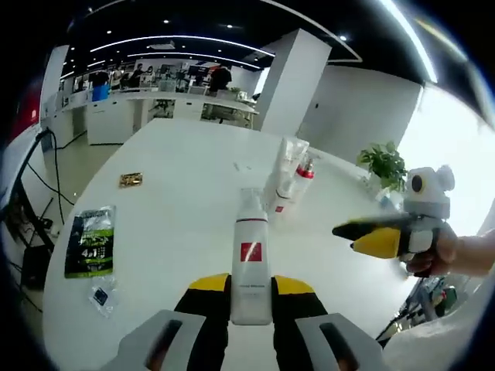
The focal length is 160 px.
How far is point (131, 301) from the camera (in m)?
0.15
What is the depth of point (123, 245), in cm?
20.6
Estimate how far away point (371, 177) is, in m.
0.83
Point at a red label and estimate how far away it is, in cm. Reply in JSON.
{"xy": [250, 249], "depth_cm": 11.1}
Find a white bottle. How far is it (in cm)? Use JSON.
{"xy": [251, 278], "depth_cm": 9.6}
